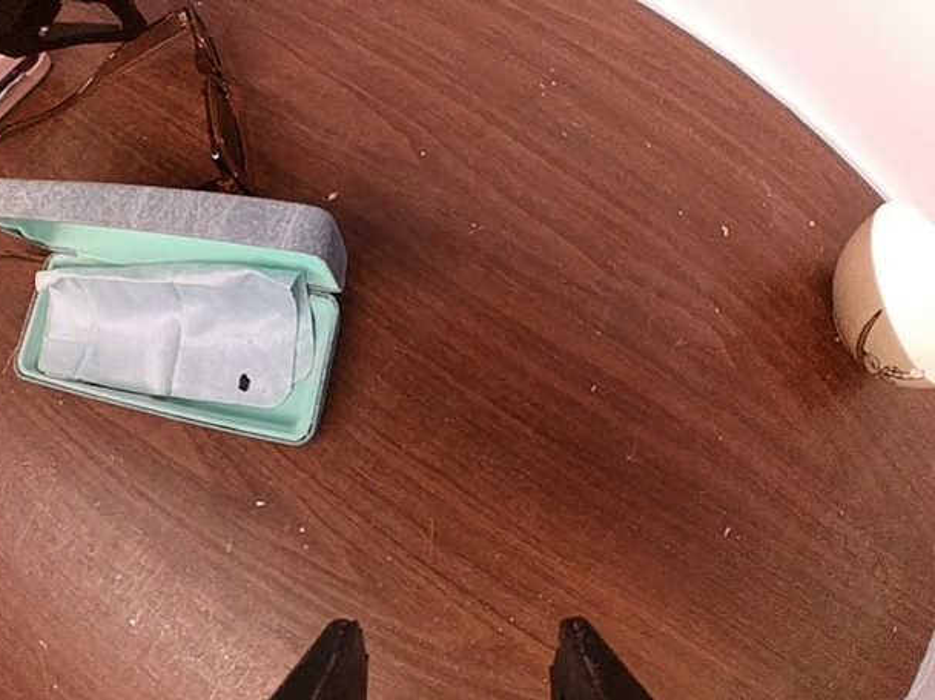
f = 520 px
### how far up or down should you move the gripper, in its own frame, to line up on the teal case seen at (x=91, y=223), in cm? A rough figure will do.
Go 7 centimeters up.

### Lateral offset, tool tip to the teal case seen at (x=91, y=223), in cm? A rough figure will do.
Something like 13 centimeters left.

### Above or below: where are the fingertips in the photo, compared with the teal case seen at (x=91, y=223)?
In the photo, the fingertips are below the teal case seen at (x=91, y=223).

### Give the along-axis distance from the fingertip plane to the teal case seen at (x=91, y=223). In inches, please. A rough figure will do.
Around 4 inches to go.

